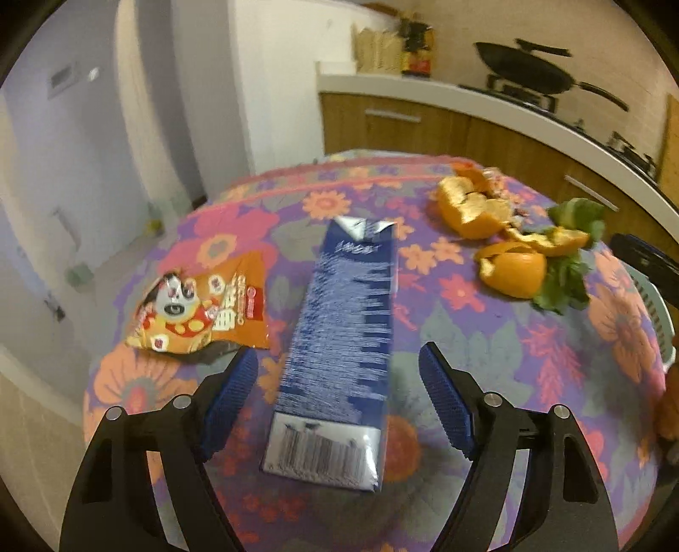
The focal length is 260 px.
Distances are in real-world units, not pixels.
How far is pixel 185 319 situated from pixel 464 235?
0.734ft

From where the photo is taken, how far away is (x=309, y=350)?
0.291 feet

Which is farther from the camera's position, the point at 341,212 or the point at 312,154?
the point at 312,154

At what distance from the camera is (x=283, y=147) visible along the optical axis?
57.8 cm

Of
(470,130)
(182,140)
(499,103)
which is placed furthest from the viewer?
(182,140)

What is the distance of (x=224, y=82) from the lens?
401 mm

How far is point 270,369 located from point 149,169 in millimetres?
771

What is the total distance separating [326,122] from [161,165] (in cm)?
51.5

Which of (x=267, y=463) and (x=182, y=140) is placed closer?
(x=267, y=463)

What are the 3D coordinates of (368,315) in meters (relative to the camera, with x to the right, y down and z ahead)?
(0.011, 0.013, 0.099)

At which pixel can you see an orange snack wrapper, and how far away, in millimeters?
(199, 312), 157 millimeters

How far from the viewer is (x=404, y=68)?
0.641 metres

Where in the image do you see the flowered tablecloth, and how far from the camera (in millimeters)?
(487, 361), 139 millimeters

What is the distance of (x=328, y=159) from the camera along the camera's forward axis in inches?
13.45

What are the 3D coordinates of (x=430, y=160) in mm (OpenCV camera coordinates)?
(130, -172, 330)

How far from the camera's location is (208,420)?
2.53 inches

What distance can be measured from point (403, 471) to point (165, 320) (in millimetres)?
163

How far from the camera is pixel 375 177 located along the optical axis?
0.967 ft

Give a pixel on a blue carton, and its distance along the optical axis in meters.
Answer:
[343, 347], 0.090 meters

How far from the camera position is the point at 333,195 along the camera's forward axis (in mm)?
268
